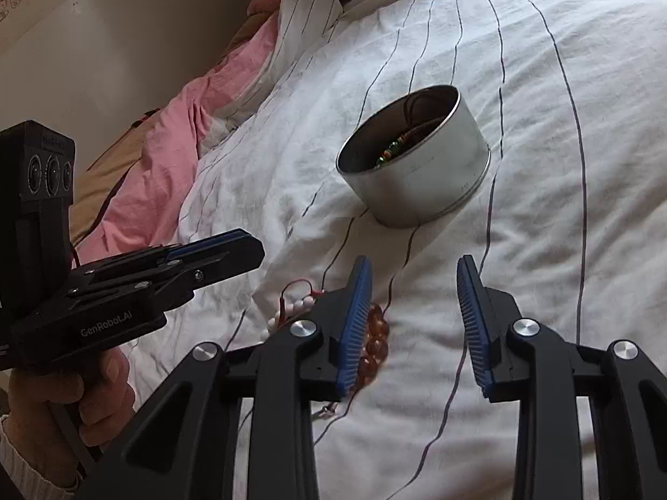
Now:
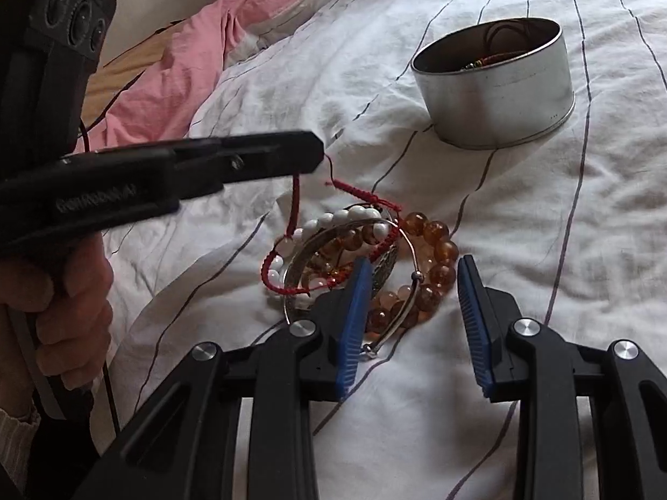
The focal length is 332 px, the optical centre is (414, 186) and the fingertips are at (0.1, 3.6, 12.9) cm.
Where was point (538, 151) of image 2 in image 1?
[450, 224]
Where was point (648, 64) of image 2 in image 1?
[561, 102]
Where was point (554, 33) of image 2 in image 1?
[454, 102]
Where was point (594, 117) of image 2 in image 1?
[499, 180]
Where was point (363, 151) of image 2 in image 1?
[311, 245]
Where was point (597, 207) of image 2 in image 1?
[502, 271]
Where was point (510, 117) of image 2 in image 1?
[426, 195]
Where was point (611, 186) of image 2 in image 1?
[516, 248]
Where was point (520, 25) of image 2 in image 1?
[433, 92]
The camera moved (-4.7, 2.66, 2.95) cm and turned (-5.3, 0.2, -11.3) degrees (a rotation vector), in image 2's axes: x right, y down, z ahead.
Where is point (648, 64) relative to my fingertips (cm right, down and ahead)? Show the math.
Match in image 1: (561, 102)
Lens distortion: too large to triangulate
Depth ≈ 17.5 cm
Right of the camera ≈ 16.1 cm
Down from the camera ≈ -8.4 cm
Offset = (right, down, depth) − fingertips = (16.1, -8.4, 17.5) − (0.1, 3.6, 12.9) = (16.0, -12.0, 4.6) cm
Between the fingers? no
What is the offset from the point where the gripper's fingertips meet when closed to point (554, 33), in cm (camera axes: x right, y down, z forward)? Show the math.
Match in image 1: (454, 102)
Lens distortion: too large to triangulate
Depth ≈ 17.8 cm
Right of the camera ≈ 8.7 cm
Down from the camera ≈ -9.6 cm
Offset = (right, down, depth) − fingertips = (8.7, -9.6, 17.8) − (0.1, 3.6, 12.9) = (8.6, -13.2, 4.9) cm
Between the fingers? no
